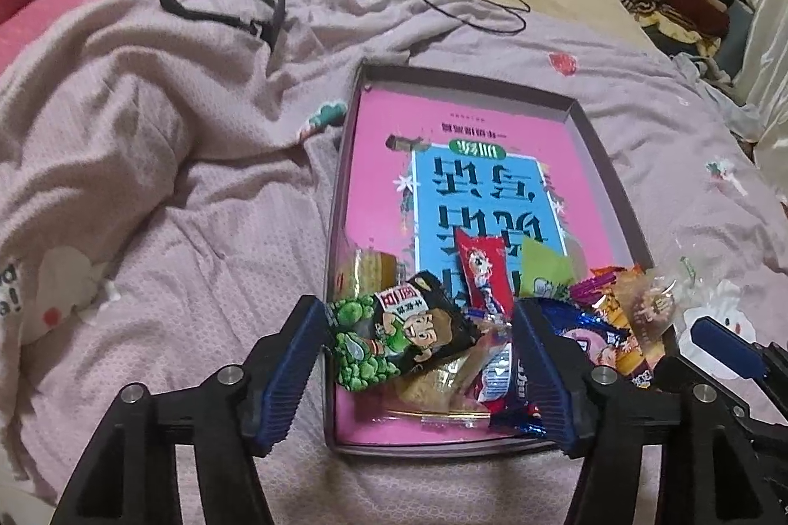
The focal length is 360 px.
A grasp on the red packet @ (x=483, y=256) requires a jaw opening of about 2.6 centimetres.
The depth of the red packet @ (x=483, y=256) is 21.6 centimetres.
